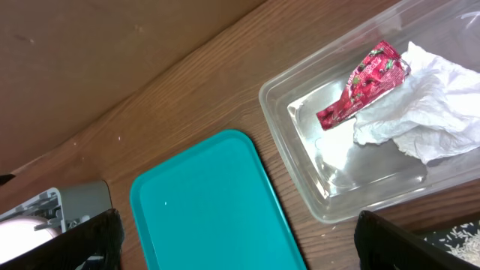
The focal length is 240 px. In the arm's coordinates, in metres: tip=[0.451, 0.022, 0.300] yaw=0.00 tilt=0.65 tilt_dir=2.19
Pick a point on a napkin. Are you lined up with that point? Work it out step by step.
Napkin: at (425, 115)
Spot straight below the gripper: (318, 172)
Error right in the picture ~ 0.123 m
Error up in the picture ~ 0.071 m
Picture right, in the arm's axes = (cos(yaw), sin(yaw)) = (cos(0.00), sin(0.00)) = (1.000, 0.000)
Picture up, in the arm's axes = (-sin(yaw), cos(yaw)) = (0.000, 1.000)
Move = error right * picture right + error up * picture up = 0.123 * (1.000, 0.000) + 0.071 * (0.000, 1.000) = (0.123, 0.071) m
New position = tip + move = (0.451, 0.022) + (0.123, 0.071) = (0.574, 0.093) m
Distance to move = sqrt(0.123**2 + 0.071**2) = 0.142 m
Lined up (within 0.02 m)? 0.142 >= 0.02, so no
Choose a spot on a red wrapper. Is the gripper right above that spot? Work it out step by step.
Red wrapper: at (379, 74)
Spot straight below the gripper: (318, 172)
Error right in the picture ~ 0.082 m
Error up in the picture ~ 0.132 m
Picture right, in the arm's axes = (cos(yaw), sin(yaw)) = (cos(0.00), sin(0.00)) = (1.000, 0.000)
Picture up, in the arm's axes = (-sin(yaw), cos(yaw)) = (0.000, 1.000)
Move = error right * picture right + error up * picture up = 0.082 * (1.000, 0.000) + 0.132 * (0.000, 1.000) = (0.082, 0.132) m
New position = tip + move = (0.451, 0.022) + (0.082, 0.132) = (0.533, 0.154) m
Distance to move = sqrt(0.082**2 + 0.132**2) = 0.155 m
Lined up (within 0.02 m)? 0.155 >= 0.02, so no
